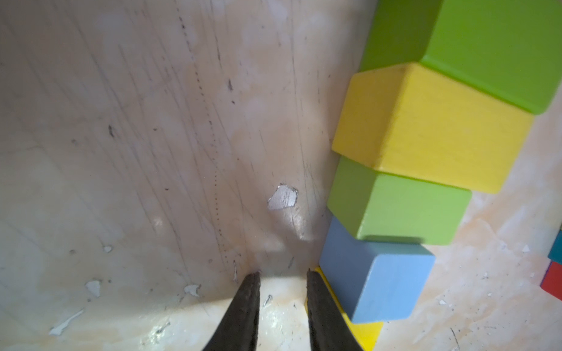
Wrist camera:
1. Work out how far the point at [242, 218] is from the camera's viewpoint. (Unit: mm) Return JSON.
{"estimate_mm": 85}
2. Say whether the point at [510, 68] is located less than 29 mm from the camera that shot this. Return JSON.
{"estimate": false}
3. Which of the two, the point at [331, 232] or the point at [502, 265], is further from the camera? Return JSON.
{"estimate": "point at [502, 265]"}
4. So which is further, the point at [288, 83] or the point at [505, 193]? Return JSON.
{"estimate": "point at [505, 193]"}
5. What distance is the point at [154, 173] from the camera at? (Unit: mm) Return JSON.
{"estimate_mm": 71}
